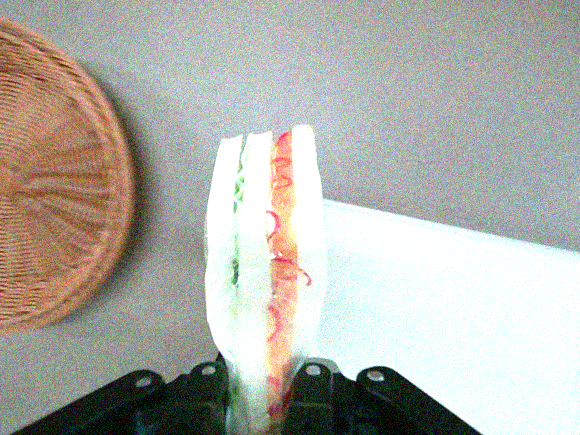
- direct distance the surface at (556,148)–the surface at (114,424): 45.2 cm
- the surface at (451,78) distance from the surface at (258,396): 37.2 cm
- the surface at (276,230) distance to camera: 13.4 cm
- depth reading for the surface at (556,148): 38.1 cm
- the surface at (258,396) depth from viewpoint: 11.3 cm
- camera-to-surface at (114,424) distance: 10.0 cm
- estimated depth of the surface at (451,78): 37.4 cm
